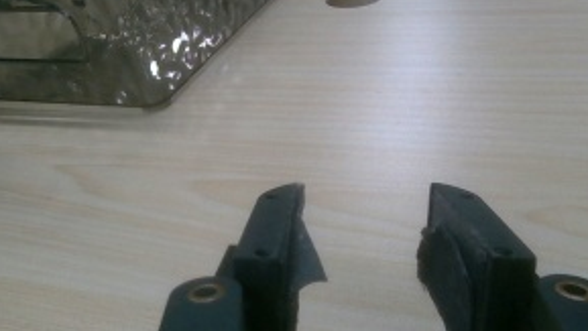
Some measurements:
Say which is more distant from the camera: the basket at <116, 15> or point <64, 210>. the basket at <116, 15>
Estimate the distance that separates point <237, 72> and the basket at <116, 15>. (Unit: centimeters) Close to 9.0 cm.
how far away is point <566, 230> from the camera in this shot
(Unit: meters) 0.163 m from the camera.
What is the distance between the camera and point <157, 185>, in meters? 0.223 m or so.
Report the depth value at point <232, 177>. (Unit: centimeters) I'd say 22.0 cm.
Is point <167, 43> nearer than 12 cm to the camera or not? No.
